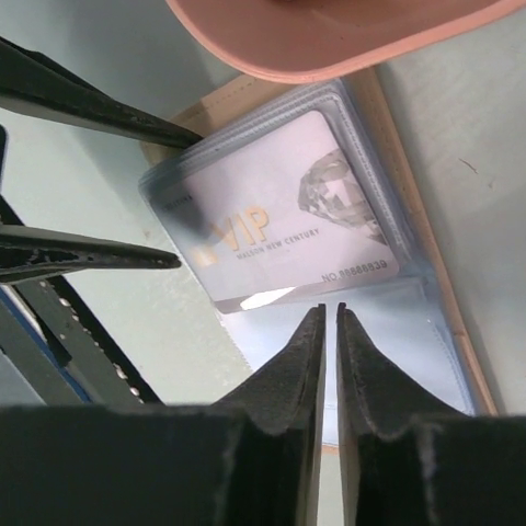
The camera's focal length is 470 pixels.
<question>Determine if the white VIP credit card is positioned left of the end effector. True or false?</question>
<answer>True.</answer>
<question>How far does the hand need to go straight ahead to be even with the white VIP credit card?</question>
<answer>2.9 centimetres.</answer>
